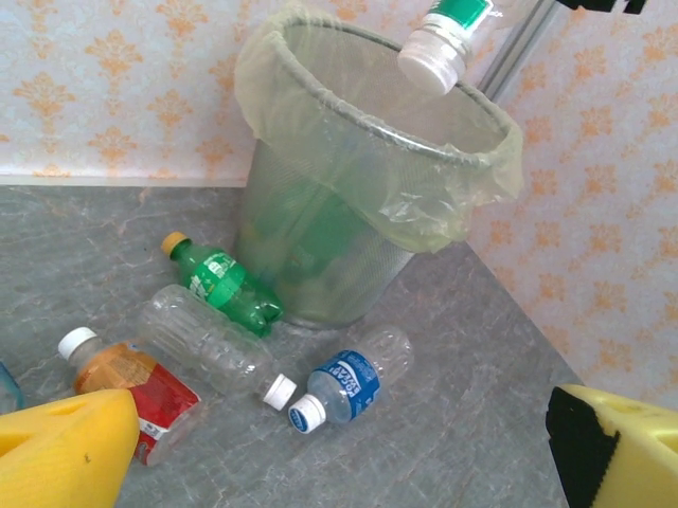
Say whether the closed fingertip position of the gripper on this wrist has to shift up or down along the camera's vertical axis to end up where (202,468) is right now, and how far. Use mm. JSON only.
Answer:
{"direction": "down", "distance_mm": 154}

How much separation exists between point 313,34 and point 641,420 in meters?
0.472

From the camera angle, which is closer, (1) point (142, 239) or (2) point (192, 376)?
(2) point (192, 376)

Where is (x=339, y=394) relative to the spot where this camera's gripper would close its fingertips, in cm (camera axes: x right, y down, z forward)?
(0.4, 10.0, 30.9)

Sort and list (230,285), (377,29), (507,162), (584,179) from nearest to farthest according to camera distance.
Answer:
(507,162) → (230,285) → (377,29) → (584,179)

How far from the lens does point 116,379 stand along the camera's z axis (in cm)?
33.5

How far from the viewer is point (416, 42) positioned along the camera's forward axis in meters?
0.253

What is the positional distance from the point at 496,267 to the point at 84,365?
28.43 inches

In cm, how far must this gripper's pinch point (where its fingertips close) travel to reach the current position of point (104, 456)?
4.9

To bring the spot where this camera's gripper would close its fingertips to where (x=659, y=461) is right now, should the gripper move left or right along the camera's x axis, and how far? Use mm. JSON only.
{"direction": "right", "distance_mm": 47}

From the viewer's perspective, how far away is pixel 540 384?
0.602 metres

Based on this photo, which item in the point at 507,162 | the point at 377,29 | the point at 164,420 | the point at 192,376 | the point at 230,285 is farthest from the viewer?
the point at 377,29

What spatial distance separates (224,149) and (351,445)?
1.531 ft

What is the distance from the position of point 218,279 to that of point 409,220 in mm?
215

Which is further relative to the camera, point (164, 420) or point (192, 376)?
point (192, 376)

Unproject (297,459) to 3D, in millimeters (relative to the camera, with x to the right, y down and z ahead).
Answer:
(-35, 198, 400)

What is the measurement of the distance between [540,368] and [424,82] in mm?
529

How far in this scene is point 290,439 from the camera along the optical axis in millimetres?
412

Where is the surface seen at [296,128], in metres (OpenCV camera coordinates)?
(-0.031, -0.105, 0.346)

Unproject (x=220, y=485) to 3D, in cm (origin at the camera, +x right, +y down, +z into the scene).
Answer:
(-9.9, 20.1, 36.0)

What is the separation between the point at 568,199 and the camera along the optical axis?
704 millimetres

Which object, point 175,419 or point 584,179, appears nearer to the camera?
point 175,419

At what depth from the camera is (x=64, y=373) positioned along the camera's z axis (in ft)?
1.237

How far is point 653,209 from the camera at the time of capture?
0.603m

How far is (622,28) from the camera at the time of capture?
2.030 ft

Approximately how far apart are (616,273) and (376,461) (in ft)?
1.625

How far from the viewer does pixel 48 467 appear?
68mm
